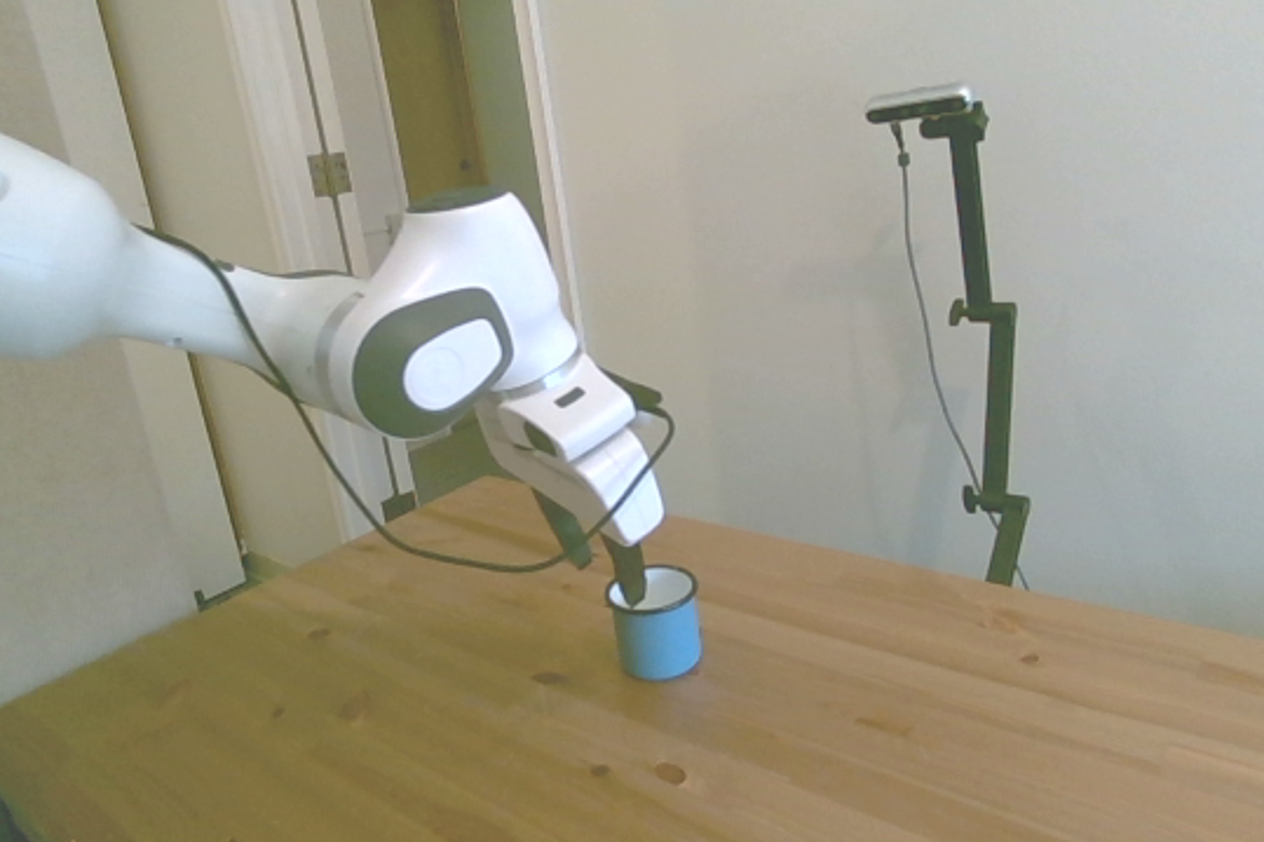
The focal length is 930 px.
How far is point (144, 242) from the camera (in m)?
0.535
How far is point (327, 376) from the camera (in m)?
0.568
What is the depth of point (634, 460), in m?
0.631
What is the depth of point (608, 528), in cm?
65.5
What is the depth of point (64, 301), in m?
0.428
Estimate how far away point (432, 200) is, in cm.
59.5
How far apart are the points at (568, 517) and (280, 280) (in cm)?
29.7
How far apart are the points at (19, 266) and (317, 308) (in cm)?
20.2
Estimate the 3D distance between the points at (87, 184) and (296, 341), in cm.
17.6
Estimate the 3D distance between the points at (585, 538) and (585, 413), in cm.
19.9
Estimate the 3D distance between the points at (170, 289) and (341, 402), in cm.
12.2
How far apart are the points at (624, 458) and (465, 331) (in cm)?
14.1
